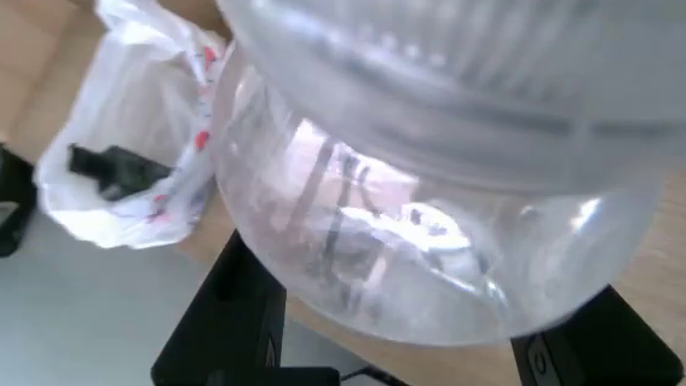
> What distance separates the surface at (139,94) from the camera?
59.8 cm.
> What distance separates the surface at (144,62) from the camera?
59.3 cm.
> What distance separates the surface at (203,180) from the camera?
48.0 cm.
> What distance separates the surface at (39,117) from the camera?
85.0 cm.
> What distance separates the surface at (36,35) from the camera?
81.0 cm.
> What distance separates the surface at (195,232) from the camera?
51.1 cm.
